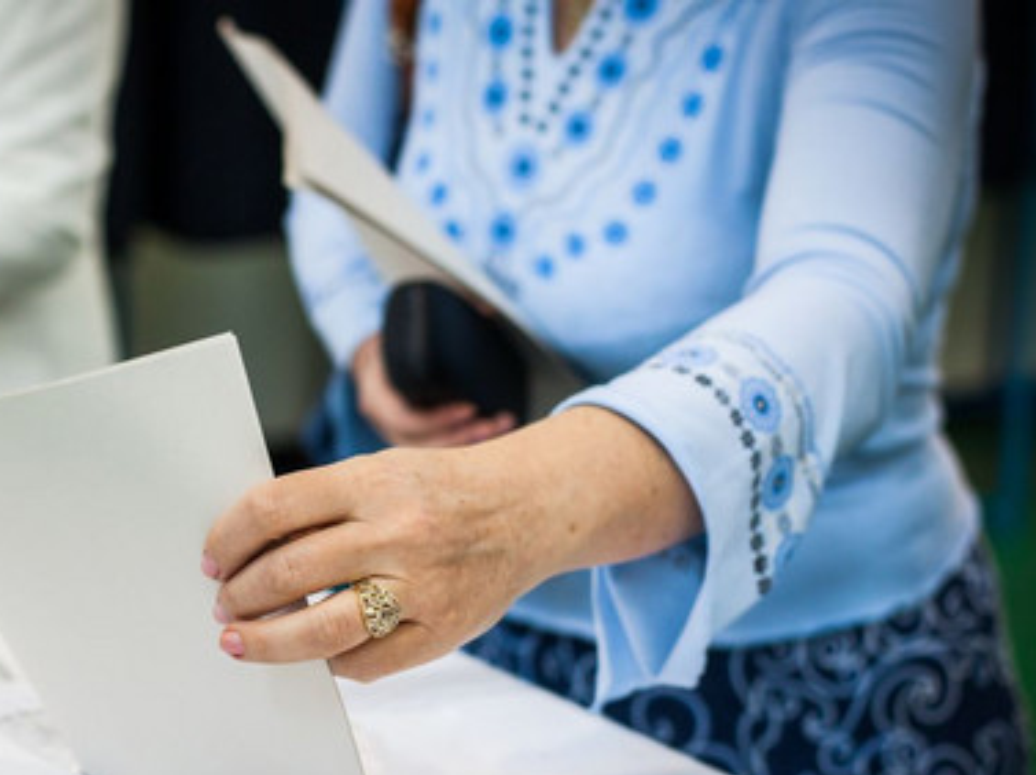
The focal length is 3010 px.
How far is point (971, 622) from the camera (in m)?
1.617
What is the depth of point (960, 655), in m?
1.604
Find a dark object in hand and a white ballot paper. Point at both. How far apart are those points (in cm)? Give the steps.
Dark object in hand: at (452, 353), depth ≈ 159.9 cm
White ballot paper: at (147, 622), depth ≈ 125.2 cm
Offset across the image ≈ 20.3 cm
Depth offset = 159.9 − 125.2 = 34.7 cm
Distance = √(offset across the image² + depth offset²) = √(20.3² + 34.7²) = 40.2 cm
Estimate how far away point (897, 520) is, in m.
1.589
